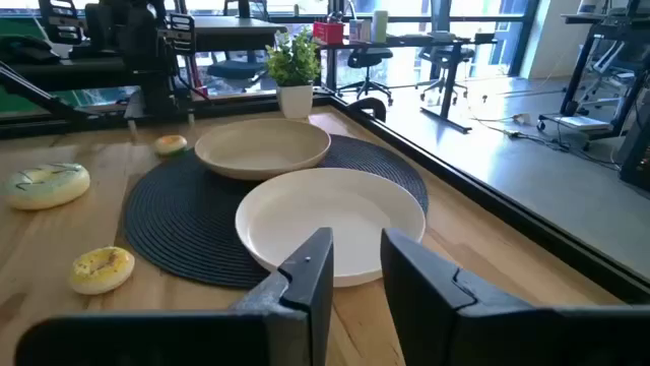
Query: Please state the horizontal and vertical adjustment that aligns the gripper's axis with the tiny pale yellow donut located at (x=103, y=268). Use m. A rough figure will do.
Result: 0.21 m left / 0.11 m down
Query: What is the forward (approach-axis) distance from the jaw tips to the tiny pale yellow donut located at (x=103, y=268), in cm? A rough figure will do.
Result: about 14 cm
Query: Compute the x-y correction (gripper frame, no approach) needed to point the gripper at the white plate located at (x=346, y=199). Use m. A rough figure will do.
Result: 0.01 m right / 0.11 m down
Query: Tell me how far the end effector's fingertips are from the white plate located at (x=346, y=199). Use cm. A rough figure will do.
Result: about 30 cm
